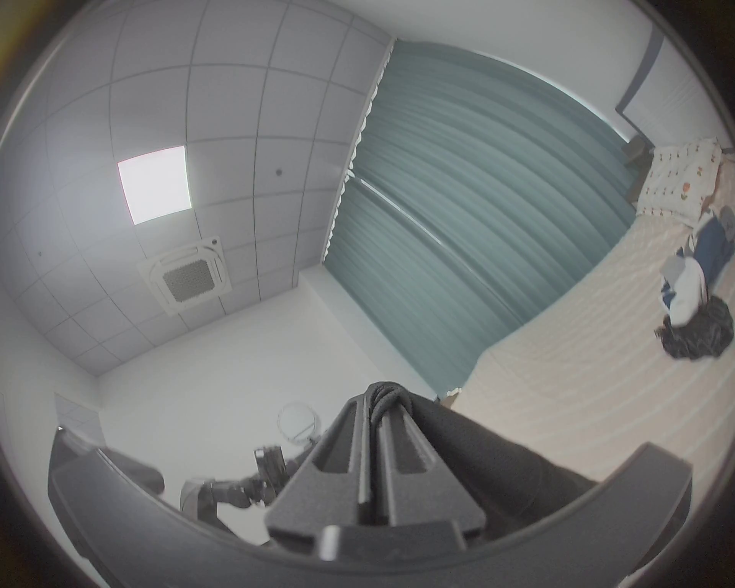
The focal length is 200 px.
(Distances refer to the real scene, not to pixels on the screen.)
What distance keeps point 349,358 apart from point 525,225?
2676mm

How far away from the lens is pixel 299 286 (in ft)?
11.059

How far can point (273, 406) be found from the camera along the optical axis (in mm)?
2170

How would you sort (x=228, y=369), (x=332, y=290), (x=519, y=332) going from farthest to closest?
(x=332, y=290) > (x=228, y=369) > (x=519, y=332)

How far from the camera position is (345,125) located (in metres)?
1.777

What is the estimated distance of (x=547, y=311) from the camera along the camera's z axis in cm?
105.2

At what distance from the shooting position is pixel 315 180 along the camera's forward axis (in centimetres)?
213.1

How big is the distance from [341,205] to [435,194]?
1.401m

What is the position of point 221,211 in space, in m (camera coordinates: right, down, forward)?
(-1.443, -0.825, 1.612)

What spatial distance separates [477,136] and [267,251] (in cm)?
263.0

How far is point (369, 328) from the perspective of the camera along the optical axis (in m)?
2.985

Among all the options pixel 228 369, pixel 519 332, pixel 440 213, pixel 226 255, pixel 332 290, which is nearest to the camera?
pixel 519 332

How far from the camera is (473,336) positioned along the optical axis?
76.15 inches

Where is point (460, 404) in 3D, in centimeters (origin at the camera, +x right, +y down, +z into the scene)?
(59.3, 69.5, 108.1)

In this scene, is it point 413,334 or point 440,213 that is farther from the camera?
point 413,334

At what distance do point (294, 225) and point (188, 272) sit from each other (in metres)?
1.424

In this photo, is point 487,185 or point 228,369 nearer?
point 487,185

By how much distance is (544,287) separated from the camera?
1298 millimetres

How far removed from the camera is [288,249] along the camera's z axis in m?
2.672

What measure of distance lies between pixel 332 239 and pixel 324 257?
17.34 inches

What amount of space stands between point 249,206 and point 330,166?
1.056 m

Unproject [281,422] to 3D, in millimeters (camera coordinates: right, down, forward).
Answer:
(-1059, 1597, 2083)

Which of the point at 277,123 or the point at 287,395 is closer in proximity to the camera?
the point at 277,123
